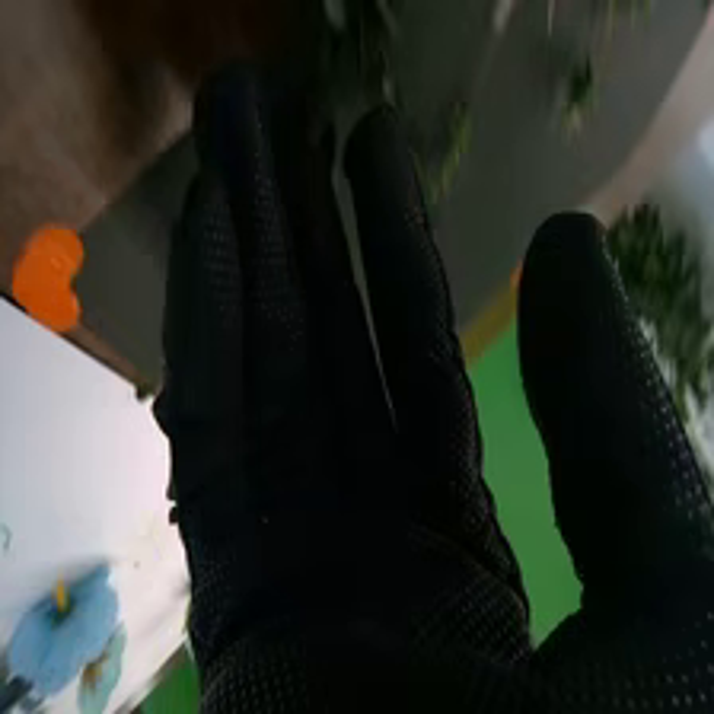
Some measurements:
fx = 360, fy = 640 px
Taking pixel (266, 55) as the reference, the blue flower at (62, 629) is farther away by 8.7 centimetres.
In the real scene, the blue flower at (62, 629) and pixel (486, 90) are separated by 28.5 centimetres, point to point.
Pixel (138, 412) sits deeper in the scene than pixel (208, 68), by 6.1 centimetres.
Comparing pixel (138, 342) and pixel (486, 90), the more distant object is pixel (486, 90).
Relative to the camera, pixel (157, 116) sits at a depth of 10.5 centimetres.
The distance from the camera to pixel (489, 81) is 18.2 centimetres.
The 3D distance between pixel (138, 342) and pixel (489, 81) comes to 17.6 centimetres.
